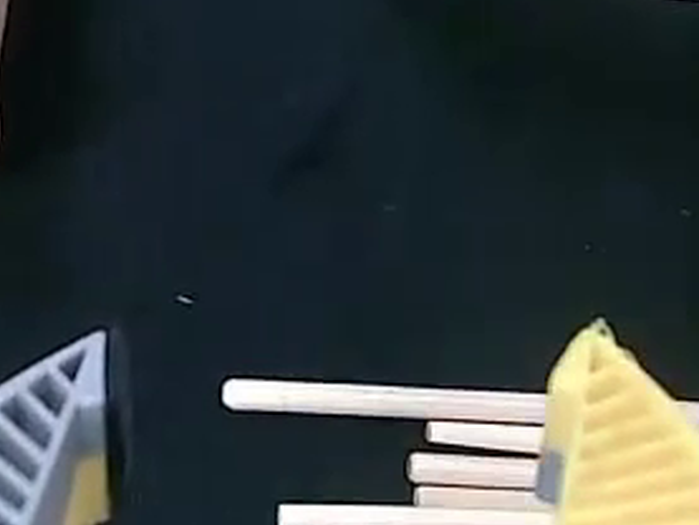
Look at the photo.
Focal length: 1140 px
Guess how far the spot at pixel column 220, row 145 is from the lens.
22.5 centimetres
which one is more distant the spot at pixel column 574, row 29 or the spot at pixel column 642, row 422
The spot at pixel column 574, row 29
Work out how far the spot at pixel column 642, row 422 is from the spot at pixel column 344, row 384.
10.7 centimetres
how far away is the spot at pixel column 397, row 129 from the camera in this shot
23.3 centimetres
